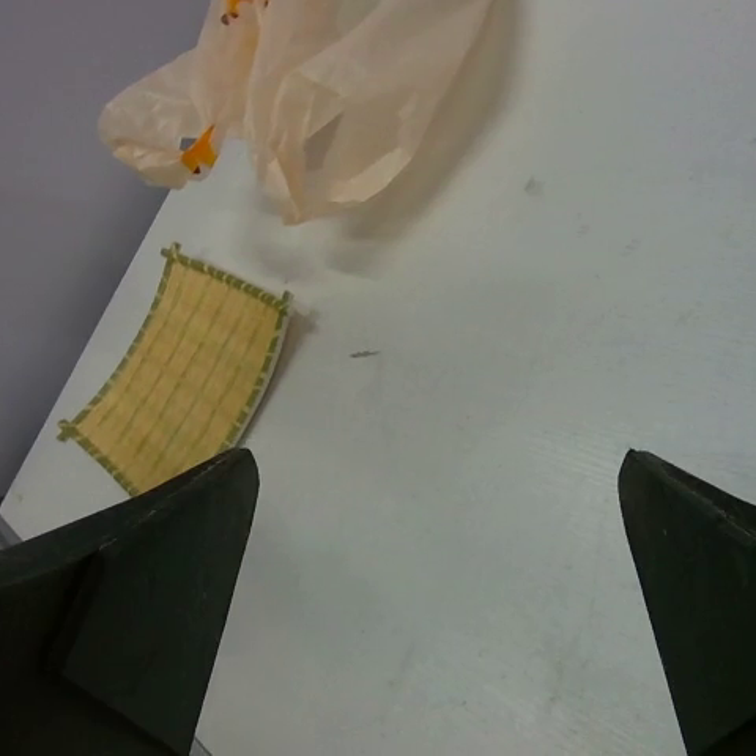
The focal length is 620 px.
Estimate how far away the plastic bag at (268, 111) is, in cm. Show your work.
Actual size ≈ 25.4 cm
Opposite edges: (104, 111), (435, 111)
Size in pixels = 435 - 104 = 331 px
Distance from the camera = focal length × actual size / size in pixels = 620 × 25.4 / 331 = 47.6 cm
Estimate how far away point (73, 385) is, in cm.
67.0
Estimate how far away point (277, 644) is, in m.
0.405
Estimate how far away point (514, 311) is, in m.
0.403
